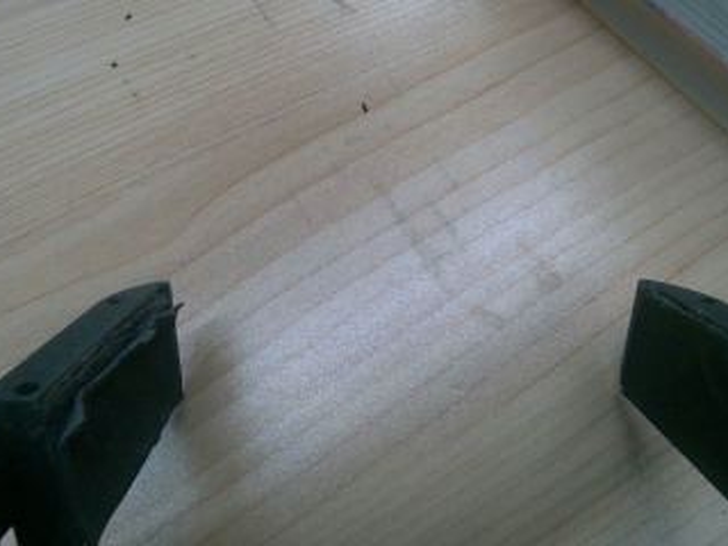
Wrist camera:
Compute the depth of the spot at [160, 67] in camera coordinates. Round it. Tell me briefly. In camera coordinates, the spot at [160, 67] has a depth of 13 cm.
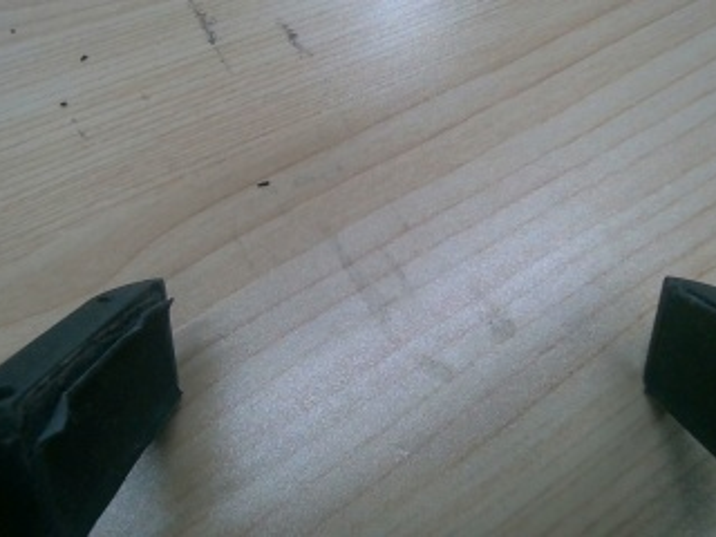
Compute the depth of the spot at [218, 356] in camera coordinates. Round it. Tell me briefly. In camera coordinates, the spot at [218, 356] has a depth of 10 cm.
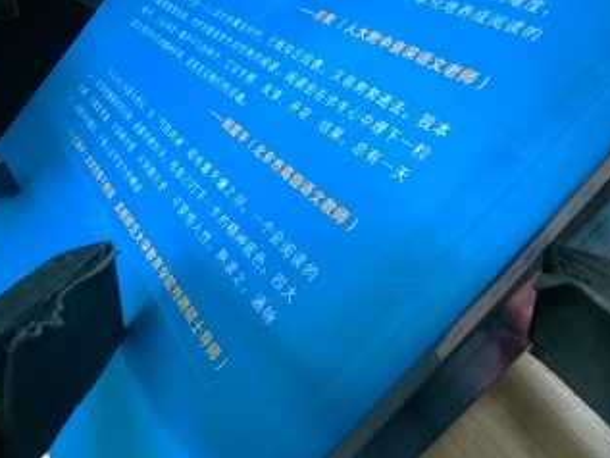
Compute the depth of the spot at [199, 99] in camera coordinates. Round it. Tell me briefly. In camera coordinates, the spot at [199, 99] has a depth of 13 cm.
